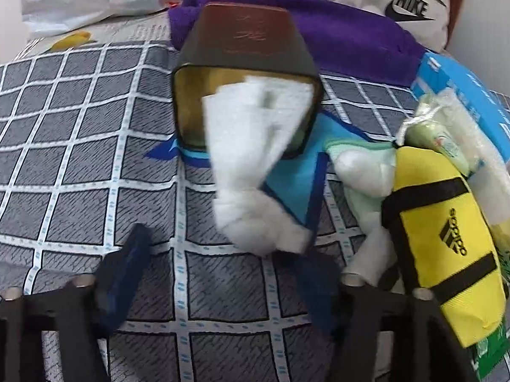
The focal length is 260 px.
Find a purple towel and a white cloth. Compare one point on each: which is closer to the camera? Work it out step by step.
Purple towel: pixel (362, 44), depth ≈ 21.4 cm
White cloth: pixel (253, 119), depth ≈ 11.6 cm
Depths: 11.6 < 21.4
Closer to the camera: white cloth
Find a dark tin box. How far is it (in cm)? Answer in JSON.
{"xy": [232, 43], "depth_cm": 13.6}
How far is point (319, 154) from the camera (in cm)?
16.3
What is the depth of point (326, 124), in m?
0.184
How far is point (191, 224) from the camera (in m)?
0.128
